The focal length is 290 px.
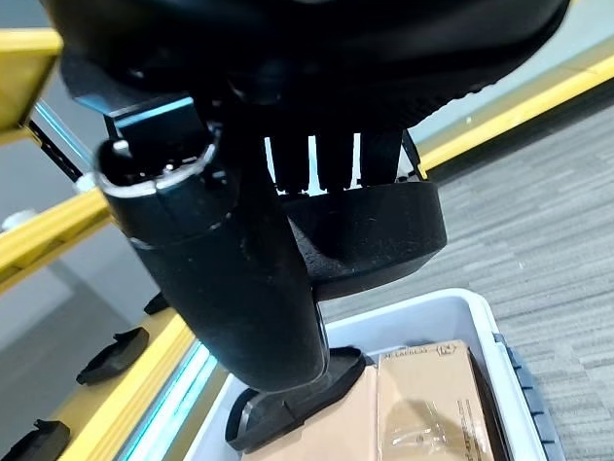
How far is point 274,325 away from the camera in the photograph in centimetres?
6.4

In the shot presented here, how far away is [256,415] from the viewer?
466 mm

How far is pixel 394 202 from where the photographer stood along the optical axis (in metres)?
0.077

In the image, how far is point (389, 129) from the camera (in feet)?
0.232

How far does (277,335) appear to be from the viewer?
0.065 meters

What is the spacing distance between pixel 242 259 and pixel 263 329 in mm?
18

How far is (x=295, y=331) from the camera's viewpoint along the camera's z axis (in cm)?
6.7

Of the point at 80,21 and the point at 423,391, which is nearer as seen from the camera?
the point at 80,21

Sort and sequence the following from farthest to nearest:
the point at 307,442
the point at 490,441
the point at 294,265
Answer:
the point at 307,442 > the point at 490,441 > the point at 294,265

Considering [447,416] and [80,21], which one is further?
[447,416]

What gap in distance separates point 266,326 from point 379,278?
0.030 metres

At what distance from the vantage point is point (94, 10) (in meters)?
0.042

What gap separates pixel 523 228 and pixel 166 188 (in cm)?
97.2

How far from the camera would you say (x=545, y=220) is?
0.792 metres

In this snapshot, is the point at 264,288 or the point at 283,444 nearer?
the point at 264,288

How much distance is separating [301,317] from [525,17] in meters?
0.067

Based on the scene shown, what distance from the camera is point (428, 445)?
0.325m

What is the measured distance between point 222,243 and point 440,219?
62 mm

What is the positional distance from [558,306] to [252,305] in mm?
737

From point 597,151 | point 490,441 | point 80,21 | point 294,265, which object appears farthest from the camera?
point 597,151

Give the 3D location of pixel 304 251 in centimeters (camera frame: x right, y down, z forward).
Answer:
(-0.1, 0.5, 7.1)

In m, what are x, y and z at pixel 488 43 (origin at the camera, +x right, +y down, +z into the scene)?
(0.029, -0.030, 0.048)

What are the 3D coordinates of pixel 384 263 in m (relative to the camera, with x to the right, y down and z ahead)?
(0.019, 0.008, 0.072)
